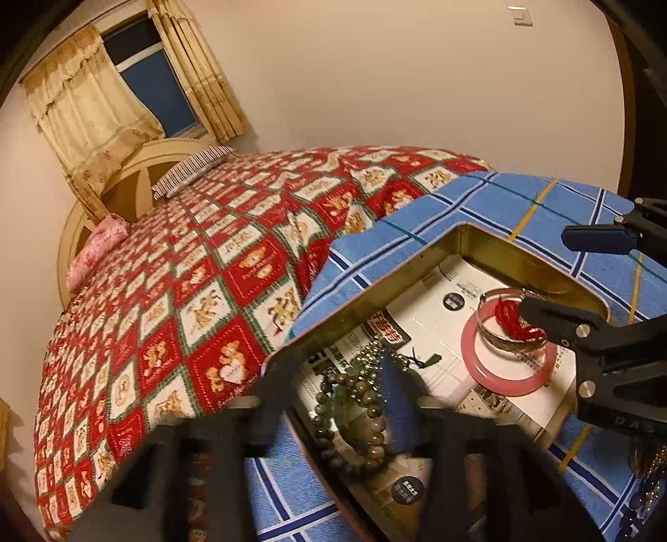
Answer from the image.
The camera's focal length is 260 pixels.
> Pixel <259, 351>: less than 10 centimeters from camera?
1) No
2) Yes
1
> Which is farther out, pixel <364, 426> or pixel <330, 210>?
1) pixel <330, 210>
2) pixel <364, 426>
1
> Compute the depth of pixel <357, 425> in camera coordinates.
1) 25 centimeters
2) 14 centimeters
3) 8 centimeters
2
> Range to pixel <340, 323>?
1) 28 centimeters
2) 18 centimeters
2
